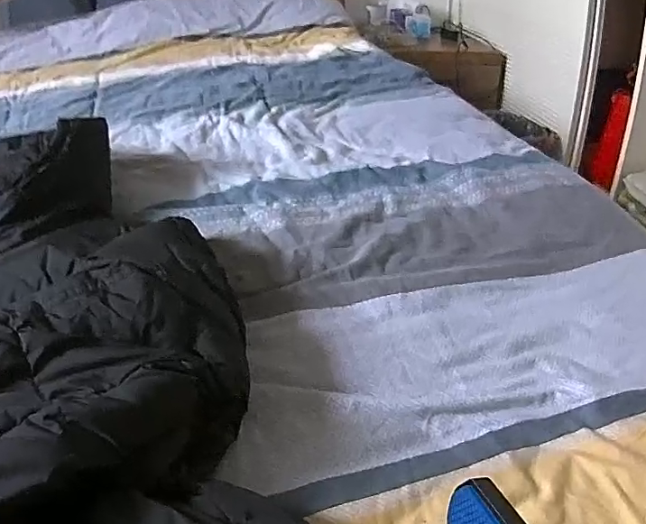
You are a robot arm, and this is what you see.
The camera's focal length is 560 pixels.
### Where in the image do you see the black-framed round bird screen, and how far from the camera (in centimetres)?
I can't find the black-framed round bird screen in this picture.

